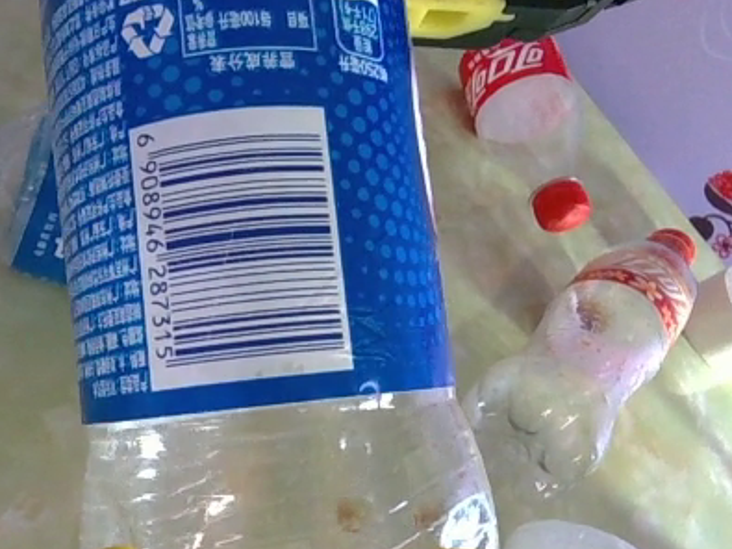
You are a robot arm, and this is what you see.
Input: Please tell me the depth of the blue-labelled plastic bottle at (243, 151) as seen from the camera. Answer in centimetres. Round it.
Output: about 9 cm
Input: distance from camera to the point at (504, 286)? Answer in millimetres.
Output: about 428 mm
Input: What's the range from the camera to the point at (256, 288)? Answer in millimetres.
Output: about 84 mm
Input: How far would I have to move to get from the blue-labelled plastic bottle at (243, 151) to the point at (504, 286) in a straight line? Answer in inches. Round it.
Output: about 14 in
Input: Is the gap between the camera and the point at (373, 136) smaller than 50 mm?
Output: no
